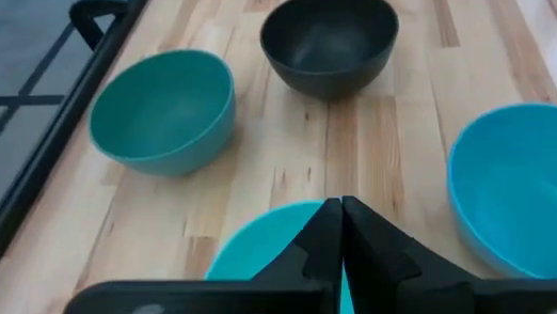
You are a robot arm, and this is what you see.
### wrist view, how much up or down to line the jaws with the black bowl seen at 330,30? Reply in plain English.
Go 52 millimeters up.

### Which is more near to the fingers, the teal bowl seen at 161,115 or the cyan bowl seen at 545,165? Reply in plain English.
Closer one's the cyan bowl.

### Approach-axis distance from fingertips to the black bowl seen at 330,30, please. Reply in plain English.
The black bowl seen at 330,30 is 360 millimeters ahead.

